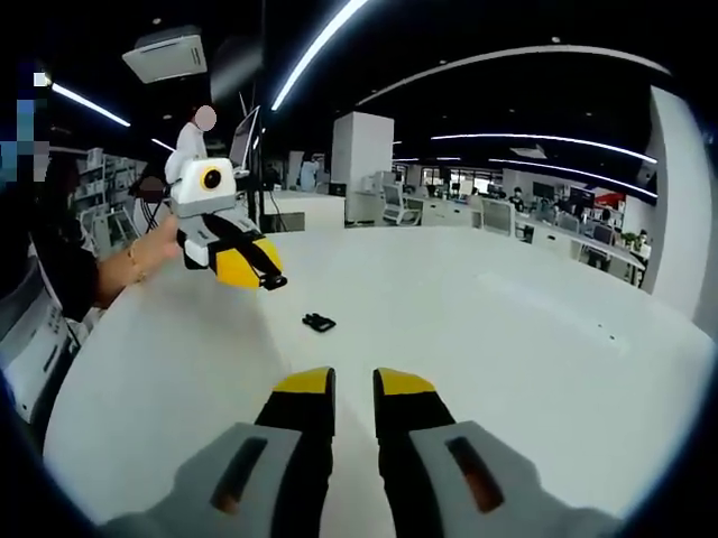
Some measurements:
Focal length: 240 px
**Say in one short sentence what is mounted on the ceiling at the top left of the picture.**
It is a white ceiling unit that looks like an air conditioner.

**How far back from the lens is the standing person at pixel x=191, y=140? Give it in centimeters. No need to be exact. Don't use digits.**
One hundred twenty-five centimetres

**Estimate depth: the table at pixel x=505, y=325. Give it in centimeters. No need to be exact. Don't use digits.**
Twenty-four centimetres

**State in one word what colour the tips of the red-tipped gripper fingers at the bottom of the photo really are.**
Yellow

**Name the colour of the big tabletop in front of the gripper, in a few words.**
White.

